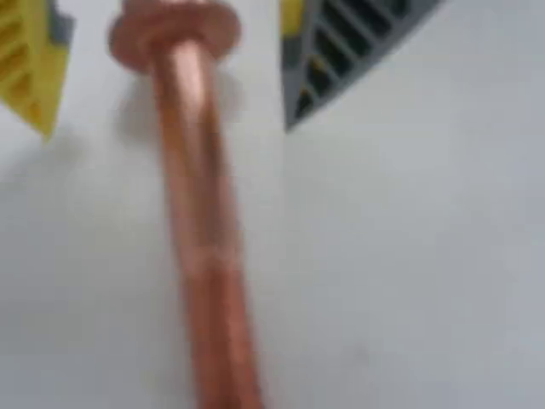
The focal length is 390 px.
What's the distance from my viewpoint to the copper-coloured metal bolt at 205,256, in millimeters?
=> 125 millimeters.
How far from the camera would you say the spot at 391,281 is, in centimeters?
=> 14.8 centimeters.
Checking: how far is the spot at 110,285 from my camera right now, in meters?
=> 0.147 meters.
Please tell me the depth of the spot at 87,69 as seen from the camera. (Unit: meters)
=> 0.123 meters.
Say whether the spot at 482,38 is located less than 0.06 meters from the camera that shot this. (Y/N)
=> N.
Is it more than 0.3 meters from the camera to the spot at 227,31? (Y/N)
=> N.
